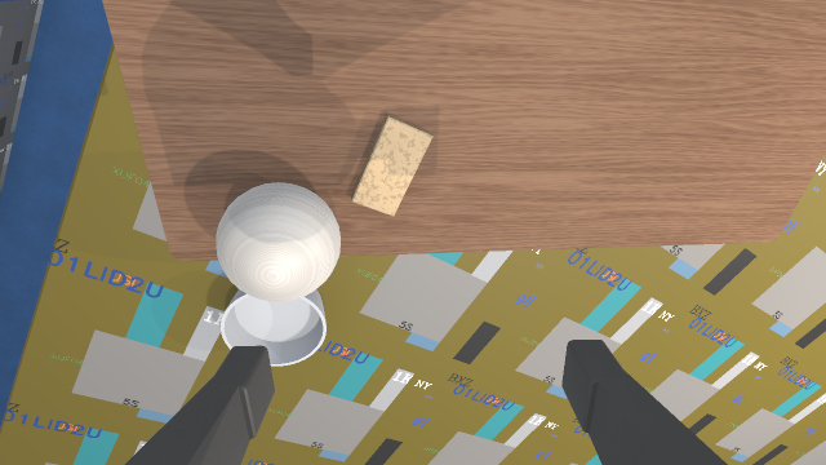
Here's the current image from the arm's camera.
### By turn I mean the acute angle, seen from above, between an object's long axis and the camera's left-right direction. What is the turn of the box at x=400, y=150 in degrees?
64

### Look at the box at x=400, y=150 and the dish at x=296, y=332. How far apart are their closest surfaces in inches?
3

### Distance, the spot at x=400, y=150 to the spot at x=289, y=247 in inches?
3

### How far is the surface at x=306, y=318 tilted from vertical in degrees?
90

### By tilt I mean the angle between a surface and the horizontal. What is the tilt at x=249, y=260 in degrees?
23

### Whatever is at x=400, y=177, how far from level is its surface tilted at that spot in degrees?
0

